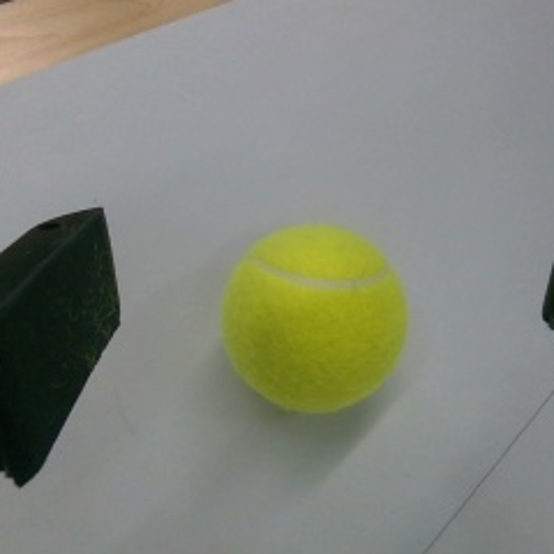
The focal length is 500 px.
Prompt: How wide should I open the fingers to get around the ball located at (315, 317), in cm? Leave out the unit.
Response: 6.2

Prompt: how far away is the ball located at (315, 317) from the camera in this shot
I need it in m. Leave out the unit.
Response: 0.151

